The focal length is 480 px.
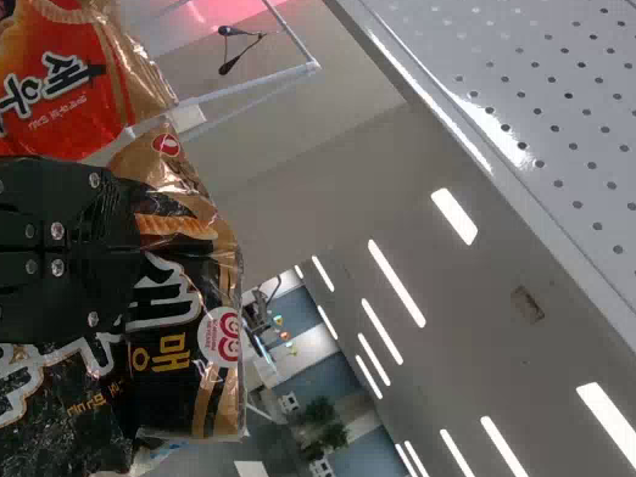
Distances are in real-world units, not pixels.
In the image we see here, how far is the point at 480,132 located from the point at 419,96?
0.148ft

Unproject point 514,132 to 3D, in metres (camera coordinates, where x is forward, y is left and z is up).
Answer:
(0.300, -0.121, 0.066)

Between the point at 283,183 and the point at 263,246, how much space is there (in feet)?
1.095

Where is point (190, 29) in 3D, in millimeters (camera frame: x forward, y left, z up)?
(1792, 478, 786)

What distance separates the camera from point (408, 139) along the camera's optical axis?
174.2 cm

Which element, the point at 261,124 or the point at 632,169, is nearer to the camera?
the point at 632,169

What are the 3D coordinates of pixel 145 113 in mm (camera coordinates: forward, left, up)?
(277, 100, 73)

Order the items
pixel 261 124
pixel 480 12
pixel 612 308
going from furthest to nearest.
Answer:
pixel 261 124
pixel 480 12
pixel 612 308

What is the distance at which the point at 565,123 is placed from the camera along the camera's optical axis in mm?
301

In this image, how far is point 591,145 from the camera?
294mm

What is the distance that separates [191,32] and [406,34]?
1668mm

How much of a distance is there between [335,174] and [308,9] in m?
0.652

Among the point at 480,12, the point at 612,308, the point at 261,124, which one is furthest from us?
the point at 261,124

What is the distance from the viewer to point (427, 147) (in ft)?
6.080

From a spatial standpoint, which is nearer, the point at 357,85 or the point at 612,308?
the point at 612,308

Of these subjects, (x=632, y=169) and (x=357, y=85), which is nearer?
(x=632, y=169)

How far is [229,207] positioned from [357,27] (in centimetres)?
121.7

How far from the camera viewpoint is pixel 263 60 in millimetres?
1685

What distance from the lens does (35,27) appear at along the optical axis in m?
0.279

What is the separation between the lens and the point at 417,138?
1.763 metres

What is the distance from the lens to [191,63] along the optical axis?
5.604 ft

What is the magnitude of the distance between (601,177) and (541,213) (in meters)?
0.046

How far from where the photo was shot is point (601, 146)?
293mm
